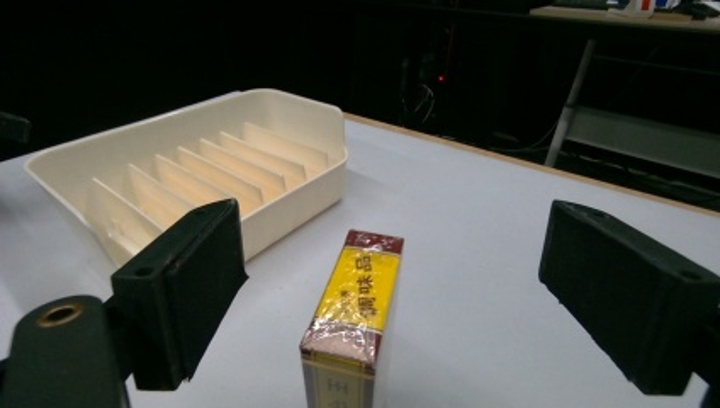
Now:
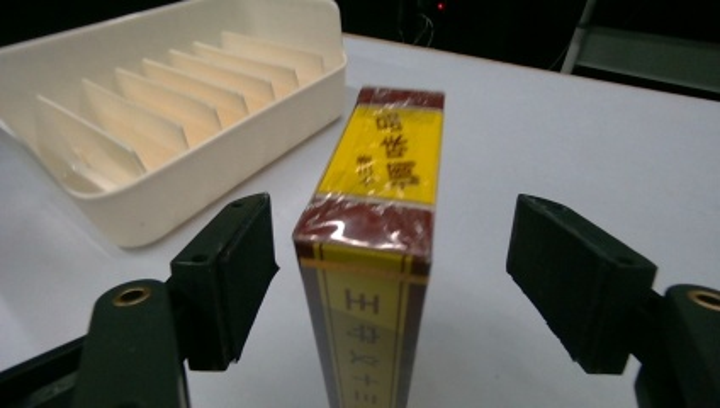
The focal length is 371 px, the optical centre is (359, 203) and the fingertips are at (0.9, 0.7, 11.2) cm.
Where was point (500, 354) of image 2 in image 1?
out of view
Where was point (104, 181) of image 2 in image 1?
[134, 247]
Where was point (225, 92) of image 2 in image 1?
[244, 183]
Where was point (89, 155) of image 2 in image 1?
[123, 224]
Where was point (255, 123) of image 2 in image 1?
[267, 211]
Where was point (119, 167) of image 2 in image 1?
[149, 237]
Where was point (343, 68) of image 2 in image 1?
[344, 163]
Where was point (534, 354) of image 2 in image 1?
out of view
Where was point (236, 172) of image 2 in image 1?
[249, 249]
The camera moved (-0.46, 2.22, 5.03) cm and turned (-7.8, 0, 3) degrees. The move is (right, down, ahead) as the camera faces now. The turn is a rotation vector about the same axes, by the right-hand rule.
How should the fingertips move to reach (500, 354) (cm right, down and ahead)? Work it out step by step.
Match in image 1: out of view, so can't triangulate
Depth ≈ 16.9 cm
Right of the camera = (x - centre x) · depth / focal length = (500 - 359) · 16.9 / 371 = 6.4 cm
Down from the camera = (y - centre y) · depth / focal length = (354 - 203) · 16.9 / 371 = 6.9 cm
Offset = (right, down, depth) - fingertips = (6.4, 6.9, 16.9) - (0.9, 0.7, 11.2) = (5.5, 6.2, 5.7) cm
Would the fingertips close on that exact spot? no
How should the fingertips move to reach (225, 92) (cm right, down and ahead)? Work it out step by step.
Match in image 1: (244, 183)
Lens distortion: small
With the camera's turn undone = (244, 183) rotated by (7.8, 0, -3) degrees = (240, 138)
Shift in y = 138 - 92 = 46 px
Pixels from centre = 138 - 203 = -65 px
Depth = (focal length · move down - pixels from centre · move ahead) / shift = (371 · 2.22 - (-65) · 5.03) / 46 = (823.62 - (-326.95)) / 46 = 1150.57 / 46 = 25.0 cm
Right of the camera = (x - centre x) · depth / focal length = (225 - 359) · 25.0 / 371 = -9.0 cm
Down from the camera = (y - centre y) · depth / focal length = (92 - 203) · 25.0 / 371 = -7.5 cm
Offset = (right, down, depth) - fingertips = (-9.0, -7.5, 25.0) - (0.9, 0.7, 11.2) = (-9.9, -8.2, 13.8) cm
Would the fingertips close on that exact spot? no
